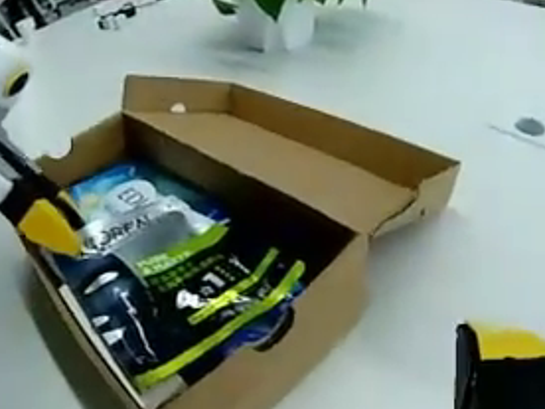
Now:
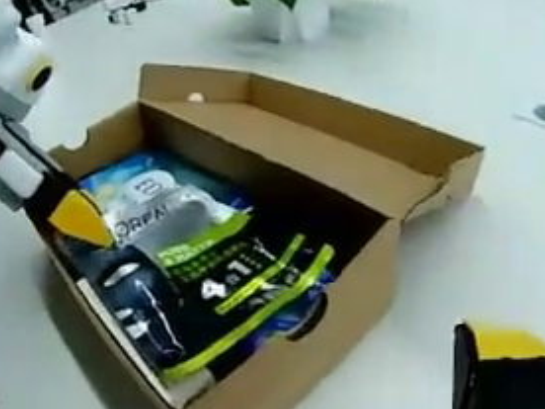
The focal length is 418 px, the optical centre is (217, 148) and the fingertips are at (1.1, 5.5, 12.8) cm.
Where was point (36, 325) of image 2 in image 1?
[20, 329]
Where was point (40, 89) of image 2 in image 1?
[16, 96]
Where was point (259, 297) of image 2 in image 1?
[230, 309]
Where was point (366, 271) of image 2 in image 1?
[333, 286]
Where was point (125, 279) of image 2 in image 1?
[104, 287]
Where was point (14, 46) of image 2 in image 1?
out of view
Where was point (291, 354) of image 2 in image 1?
[259, 364]
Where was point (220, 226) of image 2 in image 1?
[198, 237]
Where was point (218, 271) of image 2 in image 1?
[193, 282]
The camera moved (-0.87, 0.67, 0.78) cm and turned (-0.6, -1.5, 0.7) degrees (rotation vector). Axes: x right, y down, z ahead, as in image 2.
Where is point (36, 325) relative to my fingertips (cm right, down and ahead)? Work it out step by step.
Same point in image 1: (20, 329)
Lens distortion: too large to triangulate
Depth ~ 31.3 cm
Right of the camera ~ -15.6 cm
Down from the camera ~ 15.2 cm
From the fingertips = (right, down, depth) - fingertips = (-15.6, 15.2, 31.3) - (1.1, 5.5, 12.8) = (-16.7, 9.7, 18.5) cm
Between the fingers? no
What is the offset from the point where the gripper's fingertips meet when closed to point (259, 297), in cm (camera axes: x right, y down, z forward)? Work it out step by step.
Same point in image 1: (230, 309)
Lens distortion: too large to triangulate
Depth ~ 22.0 cm
Right of the camera ~ 2.3 cm
Down from the camera ~ 8.2 cm
From the fingertips = (right, down, depth) - fingertips = (2.3, 8.2, 22.0) - (1.1, 5.5, 12.8) = (1.2, 2.7, 9.2) cm
Between the fingers? no
